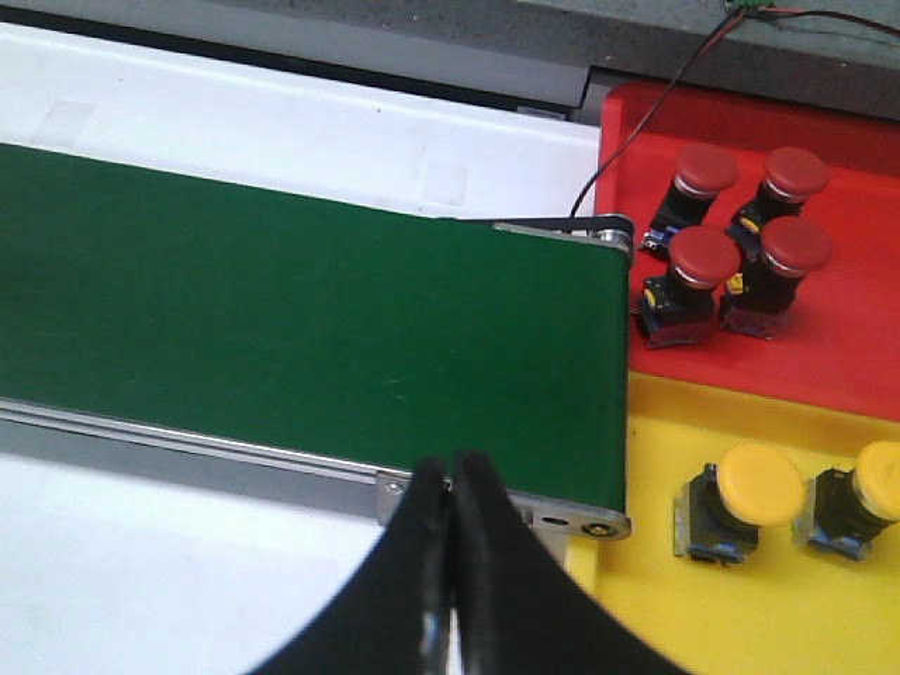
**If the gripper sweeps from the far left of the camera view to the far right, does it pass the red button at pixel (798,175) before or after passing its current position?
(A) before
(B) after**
(B)

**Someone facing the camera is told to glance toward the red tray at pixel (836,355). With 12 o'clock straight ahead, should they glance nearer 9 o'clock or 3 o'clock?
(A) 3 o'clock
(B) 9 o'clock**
(B)

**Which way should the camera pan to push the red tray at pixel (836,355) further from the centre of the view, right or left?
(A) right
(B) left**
(B)

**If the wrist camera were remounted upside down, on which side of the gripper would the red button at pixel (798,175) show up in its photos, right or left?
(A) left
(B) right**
(A)

